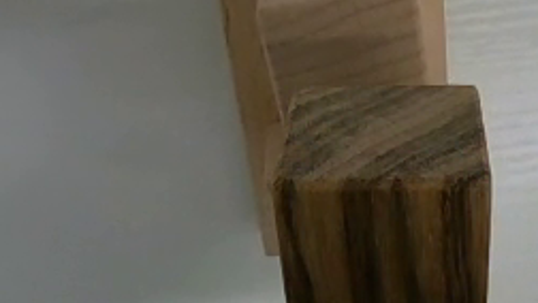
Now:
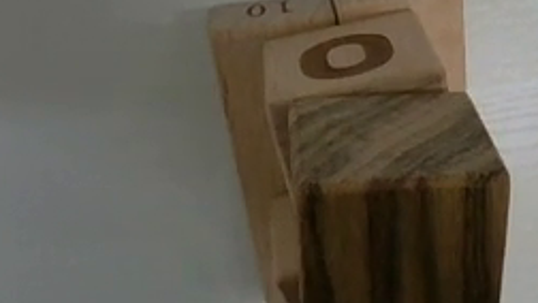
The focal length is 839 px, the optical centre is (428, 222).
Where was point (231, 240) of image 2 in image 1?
[231, 173]
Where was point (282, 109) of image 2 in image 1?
[270, 15]
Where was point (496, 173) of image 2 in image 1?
moved
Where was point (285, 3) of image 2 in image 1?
out of view
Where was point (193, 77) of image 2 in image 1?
[199, 14]
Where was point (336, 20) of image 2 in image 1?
out of view
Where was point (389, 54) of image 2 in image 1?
out of view
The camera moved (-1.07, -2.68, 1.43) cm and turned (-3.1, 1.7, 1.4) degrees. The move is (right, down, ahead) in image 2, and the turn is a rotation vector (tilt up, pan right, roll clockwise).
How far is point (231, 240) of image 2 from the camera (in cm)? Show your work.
Match in image 1: (231, 173)
Lens distortion: small
With the camera's turn undone = (231, 173) rotated by (3.1, -1.7, -1.4) degrees = (202, 132)
Shift in y = 132 − 240 = -108 px
Pixels from centre = 132 − 222 = -90 px
Depth = (focal length × move down − pixels from centre × move ahead) ÷ shift = (839 × (-2.68) − (-90) × 1.43) ÷ (-108) = (-2248.52 − (-128.7)) ÷ (-108) = -2119.82 ÷ (-108) = 19.6 cm
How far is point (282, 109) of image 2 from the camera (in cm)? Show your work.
Match in image 1: (270, 15)
Lens distortion: small
With the camera's turn undone = (270, 15) rotated by (3.1, -1.7, -1.4) degrees = (236, -31)
Shift in y = -31 − 109 = -140 px
Pixels from centre = -31 − 222 = -253 px
Depth = (focal length × move down − pixels from centre × move ahead) ÷ shift = (839 × (-2.68) − (-253) × 1.43) ÷ (-140) = (-2248.52 − (-361.79)) ÷ (-140) = -1886.73 ÷ (-140) = 13.5 cm
